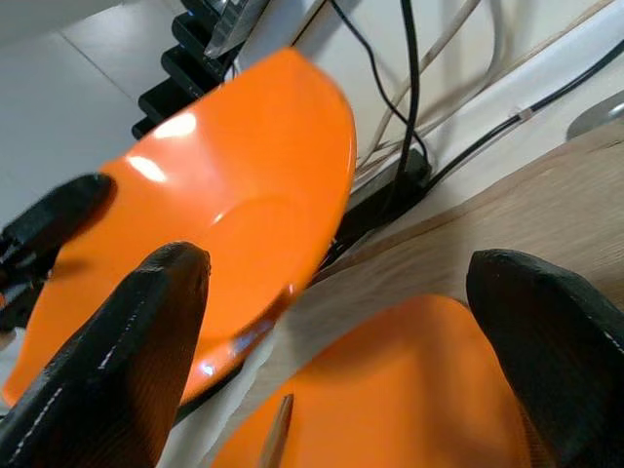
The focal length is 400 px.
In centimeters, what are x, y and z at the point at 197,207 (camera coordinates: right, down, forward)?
(-7.4, -1.4, 24.9)

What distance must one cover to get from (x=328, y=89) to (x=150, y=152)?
145mm

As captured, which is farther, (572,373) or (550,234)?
(550,234)

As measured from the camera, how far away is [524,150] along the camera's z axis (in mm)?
298

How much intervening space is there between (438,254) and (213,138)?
0.174 meters

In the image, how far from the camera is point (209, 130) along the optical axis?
0.795 ft

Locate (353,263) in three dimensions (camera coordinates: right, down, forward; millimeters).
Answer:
(41, 35, 389)

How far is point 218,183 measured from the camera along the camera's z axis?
24.3 centimetres

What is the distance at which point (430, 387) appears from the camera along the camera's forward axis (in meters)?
0.180

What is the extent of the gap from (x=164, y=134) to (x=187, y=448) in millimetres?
307

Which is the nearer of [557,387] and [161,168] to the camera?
[557,387]

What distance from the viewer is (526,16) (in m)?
0.312

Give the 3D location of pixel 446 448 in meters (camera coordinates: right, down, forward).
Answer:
(0.053, 0.087, 0.152)

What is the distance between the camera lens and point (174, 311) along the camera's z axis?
74 mm

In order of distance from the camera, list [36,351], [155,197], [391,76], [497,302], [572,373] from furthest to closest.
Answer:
[391,76] → [155,197] → [36,351] → [497,302] → [572,373]

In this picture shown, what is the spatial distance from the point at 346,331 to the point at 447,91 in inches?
9.95

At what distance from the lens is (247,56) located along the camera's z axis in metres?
0.438

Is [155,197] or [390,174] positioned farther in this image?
[390,174]

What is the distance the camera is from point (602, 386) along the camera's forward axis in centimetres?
6.0

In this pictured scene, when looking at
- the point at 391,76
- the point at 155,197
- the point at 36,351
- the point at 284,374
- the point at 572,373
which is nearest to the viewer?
the point at 572,373

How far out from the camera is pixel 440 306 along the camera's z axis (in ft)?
0.686

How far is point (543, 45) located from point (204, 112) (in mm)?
281

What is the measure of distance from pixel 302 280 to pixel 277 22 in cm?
34.9
